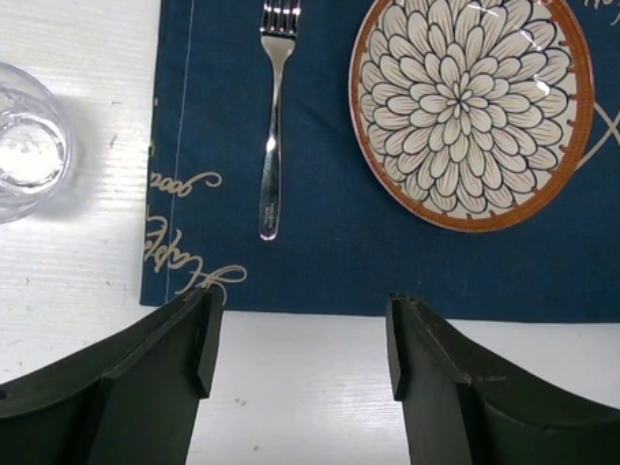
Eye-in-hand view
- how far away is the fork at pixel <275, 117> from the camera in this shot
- 39.4 centimetres
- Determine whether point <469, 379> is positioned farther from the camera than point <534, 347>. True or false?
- false
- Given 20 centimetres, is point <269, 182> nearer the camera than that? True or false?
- false
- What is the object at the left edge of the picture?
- It is a clear, transparent cup or glass, only partly in view.
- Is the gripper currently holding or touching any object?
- No, the gripper's jaws are open and nothing is held between them.
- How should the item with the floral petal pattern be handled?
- Grip it gently by the rim and keep it level.
